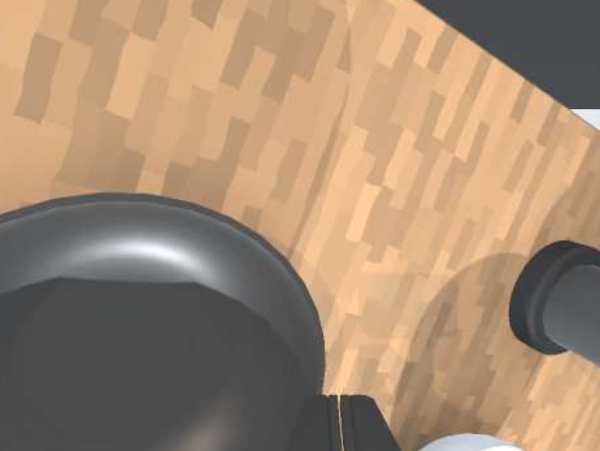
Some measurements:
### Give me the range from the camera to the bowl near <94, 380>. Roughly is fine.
About 8 inches from the camera.

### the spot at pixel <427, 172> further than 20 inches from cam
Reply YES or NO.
NO

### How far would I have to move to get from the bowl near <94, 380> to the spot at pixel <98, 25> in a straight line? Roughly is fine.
Estimated: 6 inches.

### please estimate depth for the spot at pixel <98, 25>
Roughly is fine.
I'd estimate 7 inches.

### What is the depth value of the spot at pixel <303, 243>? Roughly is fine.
I'd say 10 inches.

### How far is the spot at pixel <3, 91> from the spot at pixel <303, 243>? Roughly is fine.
approx 6 inches

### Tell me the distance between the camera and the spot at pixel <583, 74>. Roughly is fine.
Roughly 22 inches from the viewpoint.

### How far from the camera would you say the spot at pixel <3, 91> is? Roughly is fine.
Looks like 7 inches.

